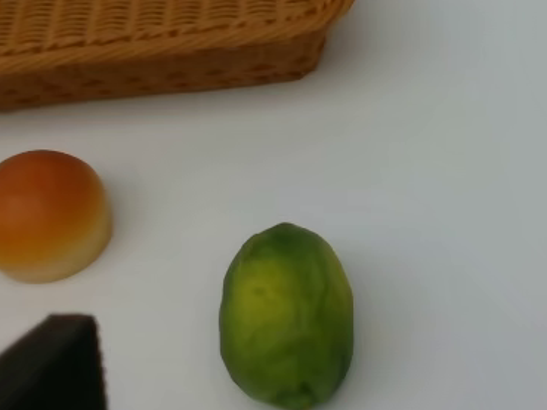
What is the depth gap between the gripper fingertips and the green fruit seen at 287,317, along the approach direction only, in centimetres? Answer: 21.1 cm
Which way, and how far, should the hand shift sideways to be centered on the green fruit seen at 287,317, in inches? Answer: 1.5 in left
